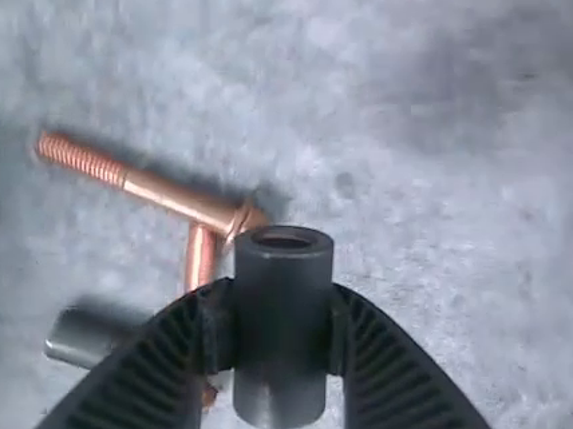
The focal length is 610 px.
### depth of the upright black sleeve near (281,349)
Approximately 119 millimetres.

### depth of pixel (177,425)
Approximately 92 millimetres.

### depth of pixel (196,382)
Approximately 106 millimetres.

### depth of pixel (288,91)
Approximately 184 millimetres.

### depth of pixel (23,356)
Approximately 228 millimetres.

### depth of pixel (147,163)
Approximately 195 millimetres.

